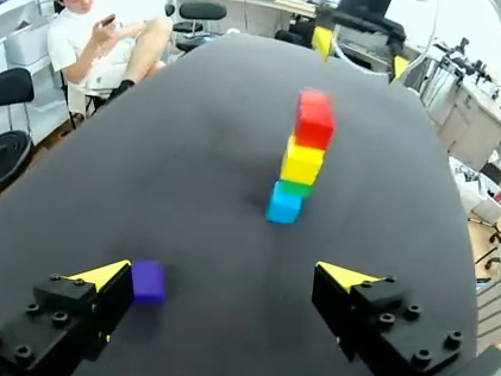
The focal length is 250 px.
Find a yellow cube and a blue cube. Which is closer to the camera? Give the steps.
Yellow cube: pixel (301, 162), depth ≈ 21.1 cm
Blue cube: pixel (283, 211), depth ≈ 25.4 cm
Compare the depths: 21.1 < 25.4
Answer: yellow cube
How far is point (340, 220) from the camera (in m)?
0.28
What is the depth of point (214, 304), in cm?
20.2
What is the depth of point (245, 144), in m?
0.36
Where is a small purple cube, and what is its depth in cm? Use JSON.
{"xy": [145, 270], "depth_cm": 19.0}
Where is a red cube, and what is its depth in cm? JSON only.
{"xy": [314, 121], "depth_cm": 19.9}
